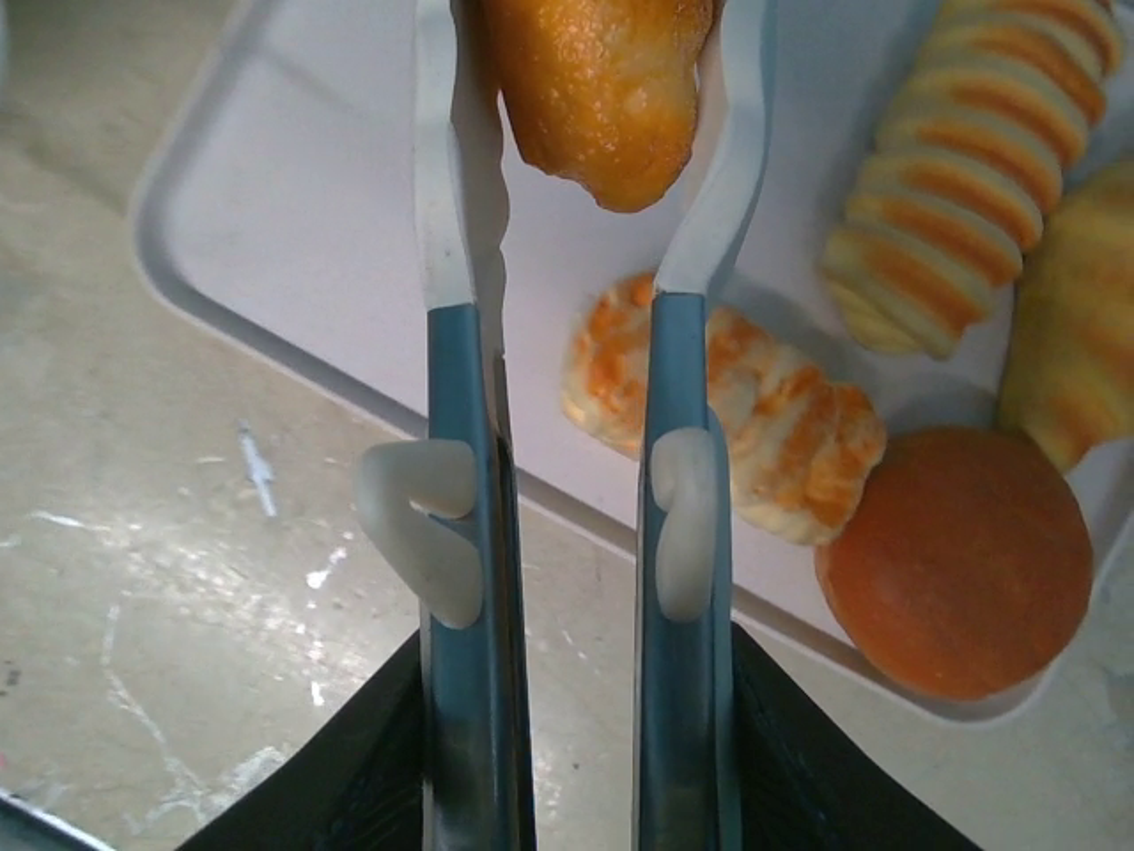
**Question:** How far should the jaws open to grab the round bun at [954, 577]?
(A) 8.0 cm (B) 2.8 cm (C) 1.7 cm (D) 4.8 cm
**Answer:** (A) 8.0 cm

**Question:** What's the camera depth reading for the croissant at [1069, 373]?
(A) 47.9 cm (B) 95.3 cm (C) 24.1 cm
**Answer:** (C) 24.1 cm

